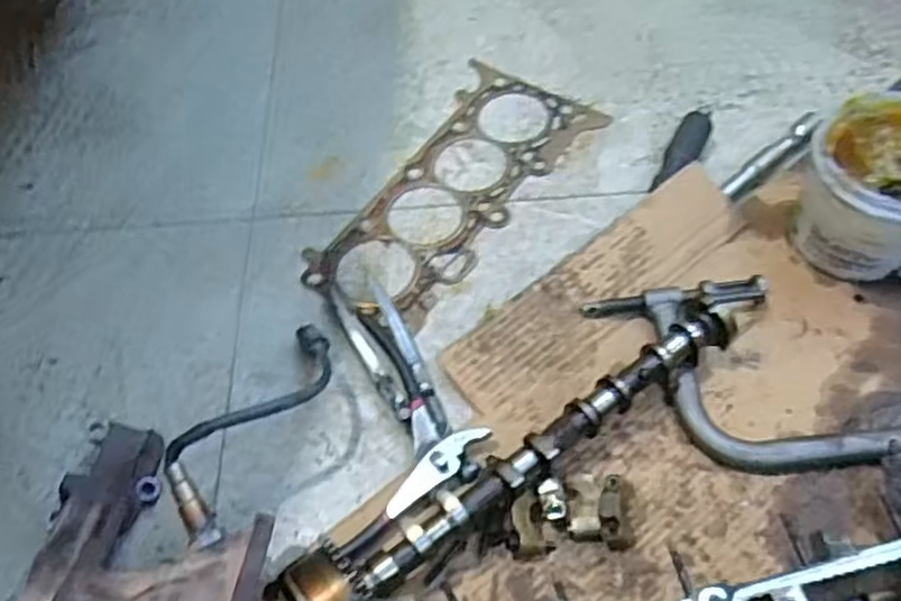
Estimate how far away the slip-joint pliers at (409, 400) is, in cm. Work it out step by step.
Edge pixels: (335, 282), (396, 518)
Real size across the view ~ 19.7 cm
Size in pixels = sqrt((396 - 335)**2 + (518 - 282)**2) = 244 px
Focal length ~ 780 px
Depth = focal length * real size / size in pixels = 780 * 19.7 / 244 = 63.0 cm
